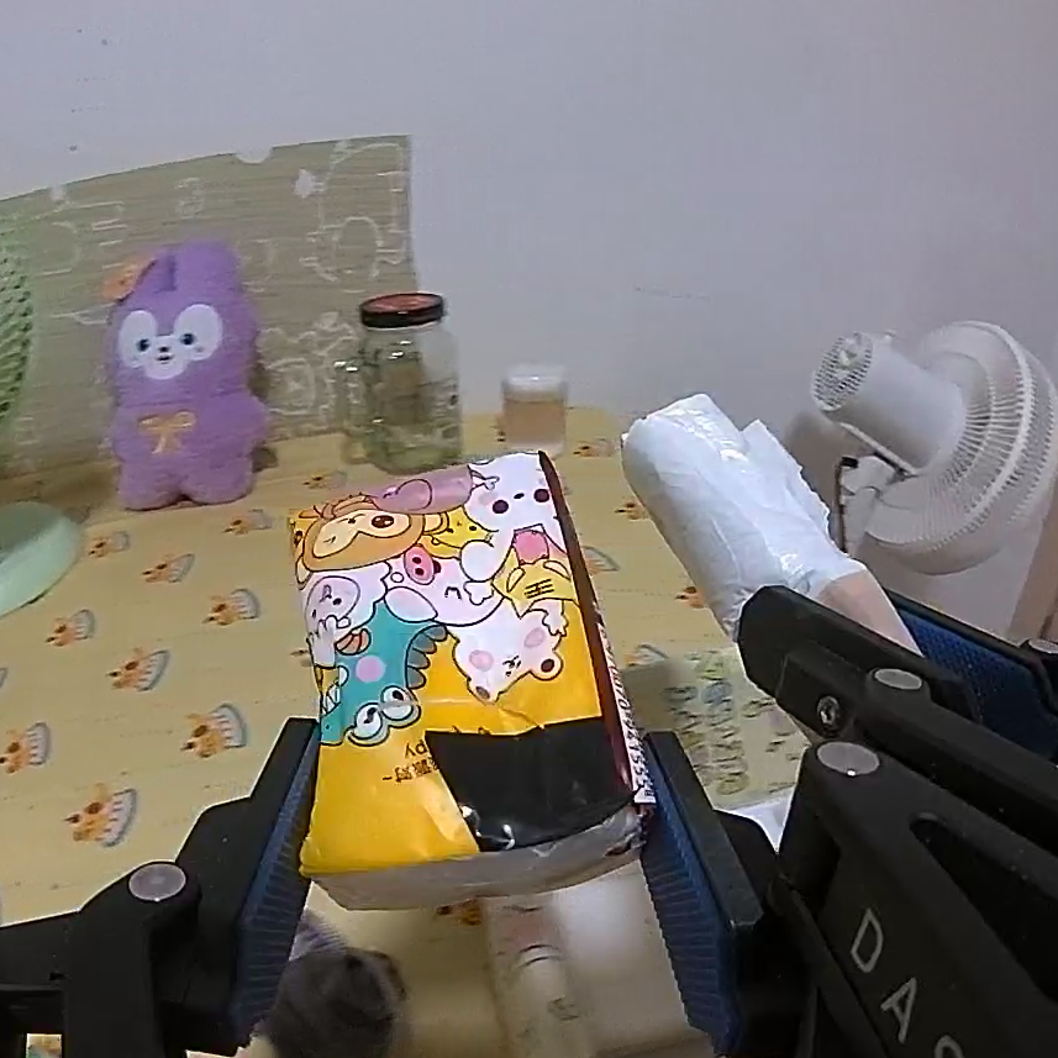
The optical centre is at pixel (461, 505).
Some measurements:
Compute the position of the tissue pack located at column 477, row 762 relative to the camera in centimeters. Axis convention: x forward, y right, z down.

(10.1, 0.0, 3.0)

